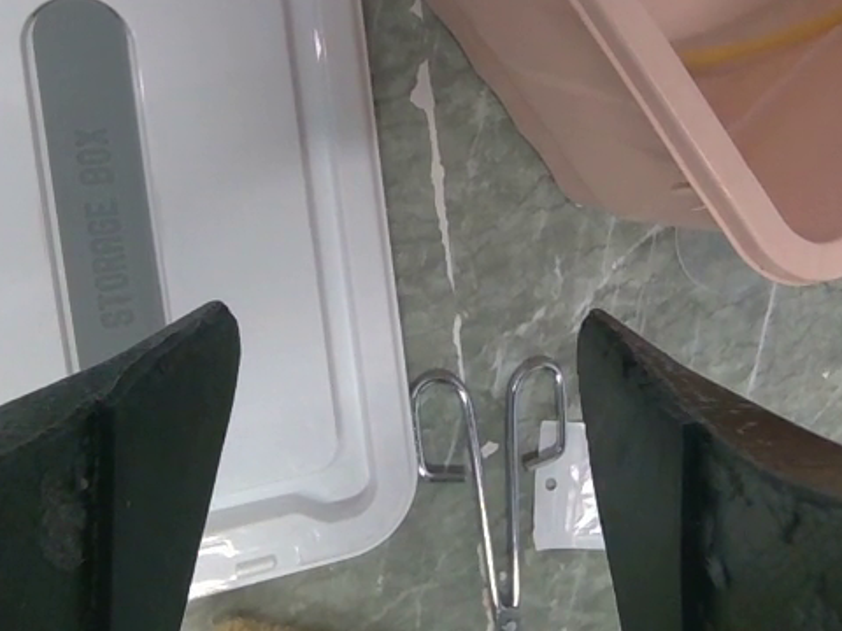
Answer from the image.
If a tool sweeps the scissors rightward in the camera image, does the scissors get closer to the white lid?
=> No.
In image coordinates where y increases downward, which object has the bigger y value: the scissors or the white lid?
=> The scissors.
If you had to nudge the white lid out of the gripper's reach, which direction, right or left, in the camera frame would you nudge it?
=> Left.
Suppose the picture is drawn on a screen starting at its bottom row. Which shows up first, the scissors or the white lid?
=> The scissors.
